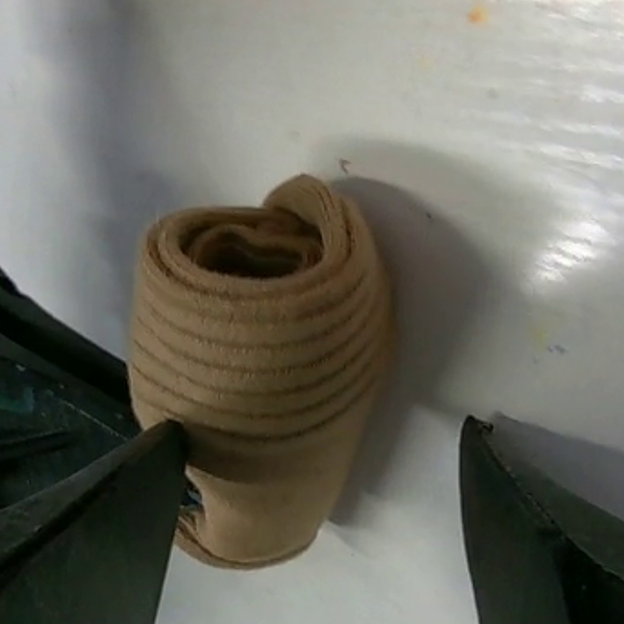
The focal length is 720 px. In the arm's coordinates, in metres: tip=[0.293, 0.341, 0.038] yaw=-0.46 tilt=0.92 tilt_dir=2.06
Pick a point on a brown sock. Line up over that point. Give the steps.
Brown sock: pixel (262, 324)
Spot straight below the gripper: (318, 441)
Gap right in the picture ~ -0.003 m
Gap up in the picture ~ 0.028 m
Picture right, in the arm's axes = (cos(yaw), sin(yaw)) = (cos(-0.46), sin(-0.46)) = (0.896, -0.444)
Picture up, in the arm's axes = (-sin(yaw), cos(yaw)) = (0.444, 0.896)
Move = gap right * picture right + gap up * picture up = -0.003 * (0.896, -0.444) + 0.028 * (0.444, 0.896) = (0.010, 0.026) m
New position = tip + move = (0.293, 0.341) + (0.010, 0.026) = (0.303, 0.367) m
Distance to move = sqrt(0.010**2 + 0.026**2) = 0.028 m
Lined up before moving (within 0.02 m)? 0.028 >= 0.02, so no
